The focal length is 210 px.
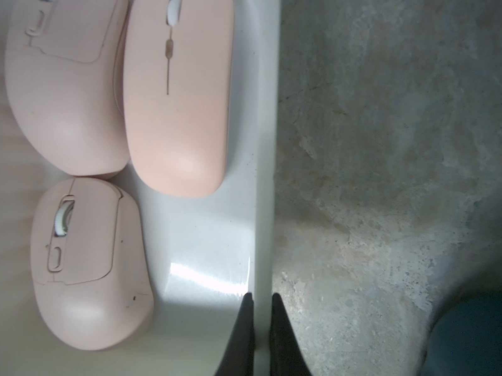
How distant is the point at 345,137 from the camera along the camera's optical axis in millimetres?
128

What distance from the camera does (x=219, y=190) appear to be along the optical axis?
0.432 feet

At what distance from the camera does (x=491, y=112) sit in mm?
117

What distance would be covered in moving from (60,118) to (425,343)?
0.799 feet

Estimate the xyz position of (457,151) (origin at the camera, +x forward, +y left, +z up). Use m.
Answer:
(0.122, -0.123, 0.020)

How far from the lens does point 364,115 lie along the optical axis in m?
0.125

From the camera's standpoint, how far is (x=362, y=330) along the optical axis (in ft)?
0.463

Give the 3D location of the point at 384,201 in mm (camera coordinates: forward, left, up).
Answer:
(130, -83, -8)

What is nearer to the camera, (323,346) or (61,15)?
(61,15)

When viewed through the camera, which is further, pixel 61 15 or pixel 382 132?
pixel 382 132

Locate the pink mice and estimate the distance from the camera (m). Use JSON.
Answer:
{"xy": [177, 98], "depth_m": 0.091}

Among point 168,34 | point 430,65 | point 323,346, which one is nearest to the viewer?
point 168,34

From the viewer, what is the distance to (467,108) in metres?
0.118

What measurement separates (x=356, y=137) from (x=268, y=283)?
9.9 centimetres

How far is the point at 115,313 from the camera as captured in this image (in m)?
0.117

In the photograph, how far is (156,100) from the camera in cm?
9.2

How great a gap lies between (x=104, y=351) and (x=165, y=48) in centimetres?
17.1

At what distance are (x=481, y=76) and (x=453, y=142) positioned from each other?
0.120 ft
